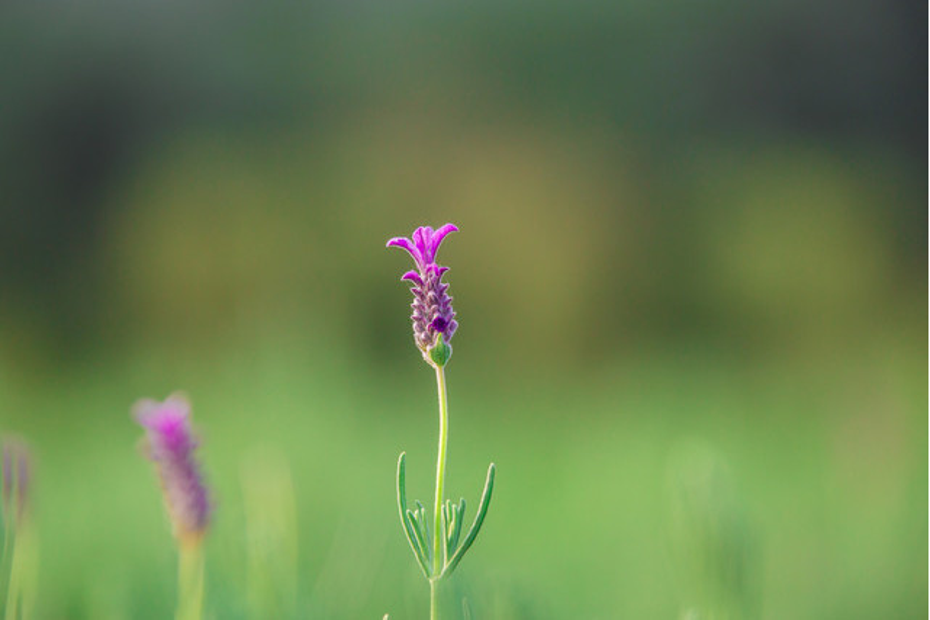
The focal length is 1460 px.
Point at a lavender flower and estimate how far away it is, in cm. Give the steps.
Position in the image: (176, 465)
Edges: (158, 402), (196, 543)
Size in pixels = √((196 - 158)² + (543 - 402)²) = 146 px
Real size ≈ 4.1 cm
Distance from the camera = focal length × real size / size in pixels = 1460 × 4.1 / 146 = 41.0 cm
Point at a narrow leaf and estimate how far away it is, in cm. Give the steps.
Position in the image: (405, 514)
Edges: (401, 453), (427, 578)
Size in pixels = √((427 - 401)² + (578 - 453)²) = 128 px
Real size ≈ 3.0 cm
Distance from the camera = focal length × real size / size in pixels = 1460 × 3.0 / 128 = 34.2 cm
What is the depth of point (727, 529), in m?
0.456
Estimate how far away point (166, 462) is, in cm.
41.0
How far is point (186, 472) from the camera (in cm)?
40.7
